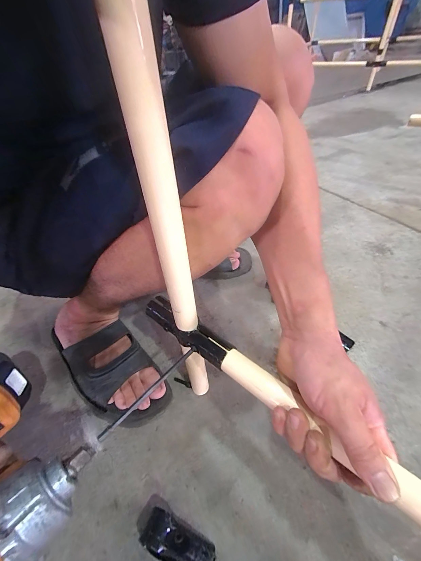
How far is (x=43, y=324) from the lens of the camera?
54.6 centimetres

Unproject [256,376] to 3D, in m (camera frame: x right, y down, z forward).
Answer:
(0.047, 0.099, 0.262)

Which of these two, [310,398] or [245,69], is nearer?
[310,398]

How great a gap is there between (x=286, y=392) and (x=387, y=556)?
0.775 feet

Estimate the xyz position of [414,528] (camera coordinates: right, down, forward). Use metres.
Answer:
(0.237, 0.289, 0.298)

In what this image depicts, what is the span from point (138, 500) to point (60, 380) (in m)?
0.236

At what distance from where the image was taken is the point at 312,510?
31.4 centimetres

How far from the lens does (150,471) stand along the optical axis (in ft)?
1.157

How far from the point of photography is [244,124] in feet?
0.675

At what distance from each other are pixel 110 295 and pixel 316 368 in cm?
24.6

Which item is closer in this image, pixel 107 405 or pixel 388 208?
pixel 107 405

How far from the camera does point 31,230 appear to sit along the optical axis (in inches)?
11.19

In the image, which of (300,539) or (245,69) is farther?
(300,539)

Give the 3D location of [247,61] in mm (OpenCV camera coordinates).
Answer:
(34, -202, 236)

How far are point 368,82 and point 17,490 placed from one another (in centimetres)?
298.5

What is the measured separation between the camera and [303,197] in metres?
0.261

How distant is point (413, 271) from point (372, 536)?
19.83 inches

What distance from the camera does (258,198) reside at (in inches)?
8.75

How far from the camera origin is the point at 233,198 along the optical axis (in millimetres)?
218

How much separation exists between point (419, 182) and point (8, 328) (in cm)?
126.7

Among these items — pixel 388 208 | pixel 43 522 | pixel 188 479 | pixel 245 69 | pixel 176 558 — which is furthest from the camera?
pixel 388 208

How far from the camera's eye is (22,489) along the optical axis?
0.188 m

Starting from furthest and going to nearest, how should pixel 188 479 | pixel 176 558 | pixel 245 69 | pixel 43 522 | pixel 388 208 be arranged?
pixel 388 208 > pixel 188 479 > pixel 176 558 > pixel 245 69 > pixel 43 522
